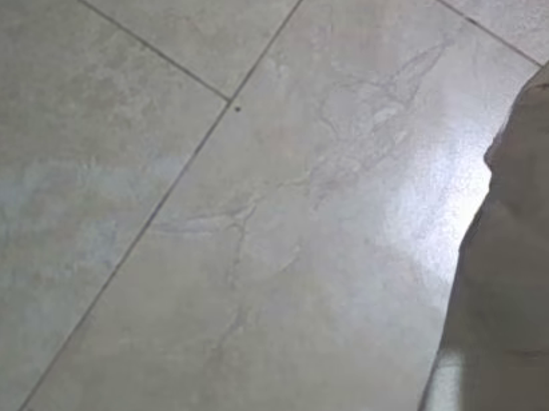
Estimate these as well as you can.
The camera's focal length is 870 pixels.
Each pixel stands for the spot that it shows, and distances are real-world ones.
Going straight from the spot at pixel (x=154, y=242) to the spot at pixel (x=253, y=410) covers 0.206 meters.
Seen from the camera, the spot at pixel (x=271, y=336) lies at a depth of 0.947 meters.
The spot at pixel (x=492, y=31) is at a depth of 0.878 meters.
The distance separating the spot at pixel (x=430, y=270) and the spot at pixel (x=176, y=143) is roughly 0.303 meters.
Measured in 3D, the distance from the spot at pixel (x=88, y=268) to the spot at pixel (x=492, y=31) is 0.497 meters.
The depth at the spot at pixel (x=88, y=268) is 1.010 meters.
